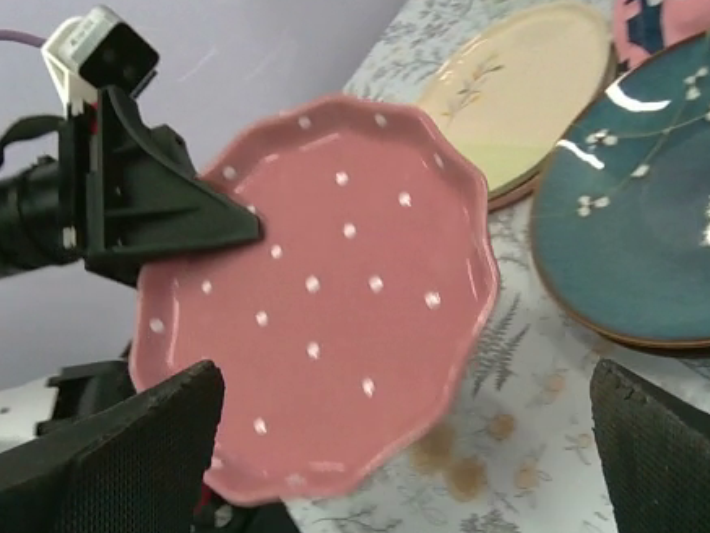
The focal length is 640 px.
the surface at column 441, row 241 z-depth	28 centimeters
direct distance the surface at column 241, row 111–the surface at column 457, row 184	58 centimeters
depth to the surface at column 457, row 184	28 centimeters
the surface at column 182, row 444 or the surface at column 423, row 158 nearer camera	the surface at column 182, row 444
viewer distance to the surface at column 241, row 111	81 centimeters
